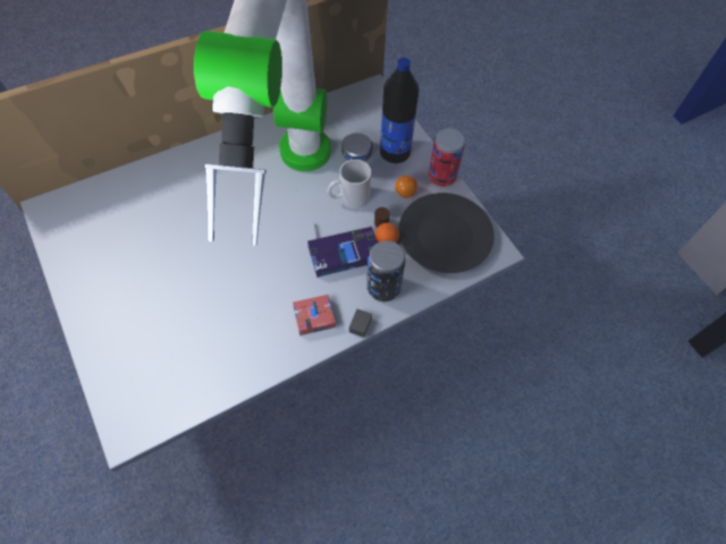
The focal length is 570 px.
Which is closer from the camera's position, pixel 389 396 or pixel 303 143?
pixel 303 143

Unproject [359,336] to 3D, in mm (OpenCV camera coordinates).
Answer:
(-9, 149, 1326)

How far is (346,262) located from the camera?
54.39 inches

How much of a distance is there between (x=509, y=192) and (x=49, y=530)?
214.5 centimetres

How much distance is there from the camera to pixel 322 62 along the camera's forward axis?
1606mm

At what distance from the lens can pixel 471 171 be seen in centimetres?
260.4

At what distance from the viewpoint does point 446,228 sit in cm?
147.3

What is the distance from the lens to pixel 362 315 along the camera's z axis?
1.322 metres

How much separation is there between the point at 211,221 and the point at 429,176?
72.4 cm

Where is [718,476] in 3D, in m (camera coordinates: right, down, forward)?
(1.254, 0.723, 1.954)

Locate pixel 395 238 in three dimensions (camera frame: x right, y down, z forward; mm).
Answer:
(80, -83, 1412)

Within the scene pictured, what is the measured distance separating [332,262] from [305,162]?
0.317 m

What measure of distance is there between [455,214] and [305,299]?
461 millimetres

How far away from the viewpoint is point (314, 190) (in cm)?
152.9

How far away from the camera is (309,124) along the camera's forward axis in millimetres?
1416

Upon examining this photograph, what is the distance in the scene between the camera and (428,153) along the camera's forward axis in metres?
1.601

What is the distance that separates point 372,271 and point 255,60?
0.528 m

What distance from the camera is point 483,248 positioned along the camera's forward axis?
4.699 feet

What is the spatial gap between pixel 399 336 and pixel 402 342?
0.029 metres
